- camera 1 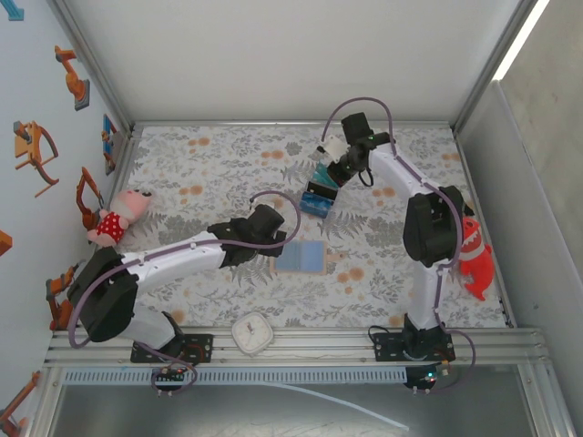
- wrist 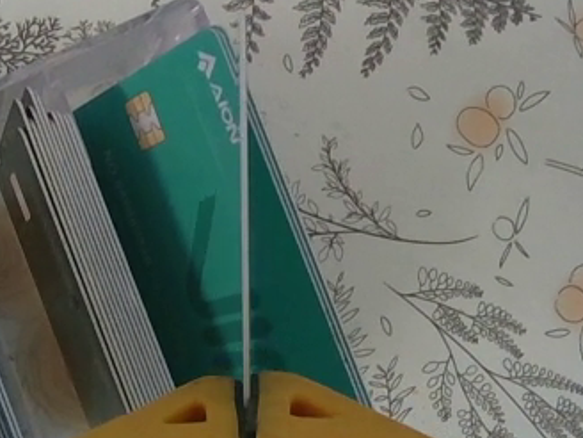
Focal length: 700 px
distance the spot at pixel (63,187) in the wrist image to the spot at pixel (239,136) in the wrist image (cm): 3.5
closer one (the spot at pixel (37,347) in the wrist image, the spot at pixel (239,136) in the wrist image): spot at pixel (239,136) in the wrist image
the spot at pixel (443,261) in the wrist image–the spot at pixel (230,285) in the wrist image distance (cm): 8.7
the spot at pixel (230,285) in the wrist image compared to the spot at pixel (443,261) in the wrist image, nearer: spot at pixel (230,285) in the wrist image
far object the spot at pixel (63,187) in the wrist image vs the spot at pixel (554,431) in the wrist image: spot at pixel (554,431) in the wrist image
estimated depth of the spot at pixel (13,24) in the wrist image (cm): 19.4
